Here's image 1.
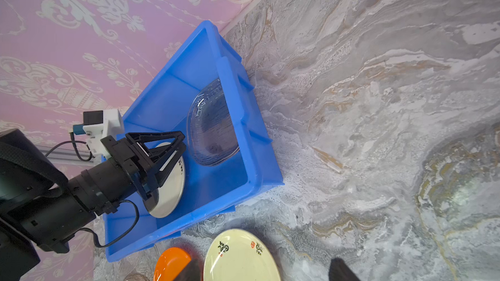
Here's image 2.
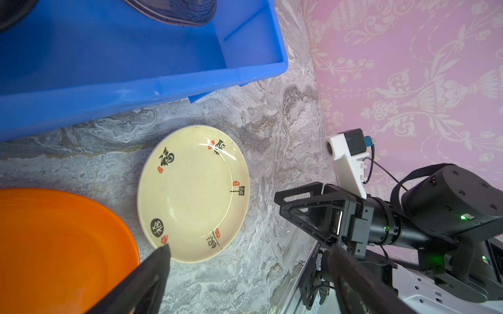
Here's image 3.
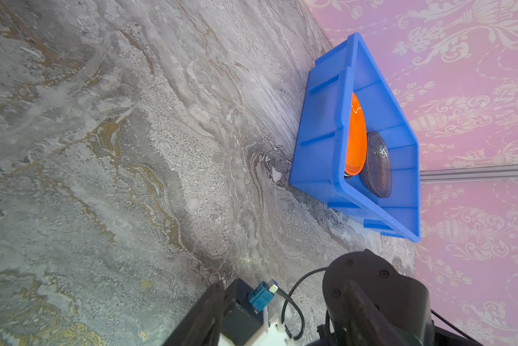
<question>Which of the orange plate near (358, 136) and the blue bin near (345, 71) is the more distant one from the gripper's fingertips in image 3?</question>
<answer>orange plate</answer>
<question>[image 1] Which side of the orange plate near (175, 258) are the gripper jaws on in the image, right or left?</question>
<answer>right</answer>
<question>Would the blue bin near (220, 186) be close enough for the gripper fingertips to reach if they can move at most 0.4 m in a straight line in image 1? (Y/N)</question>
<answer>Y</answer>
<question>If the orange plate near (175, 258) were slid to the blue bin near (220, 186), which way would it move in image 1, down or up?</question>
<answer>up</answer>
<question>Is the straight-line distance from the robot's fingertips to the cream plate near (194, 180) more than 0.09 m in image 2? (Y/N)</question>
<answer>Y</answer>
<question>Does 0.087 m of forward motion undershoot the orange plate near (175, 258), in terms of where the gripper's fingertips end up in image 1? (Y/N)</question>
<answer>Y</answer>
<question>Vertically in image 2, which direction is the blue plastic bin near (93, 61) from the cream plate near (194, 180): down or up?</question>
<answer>up</answer>
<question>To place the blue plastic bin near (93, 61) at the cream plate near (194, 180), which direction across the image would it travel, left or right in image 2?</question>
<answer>right</answer>
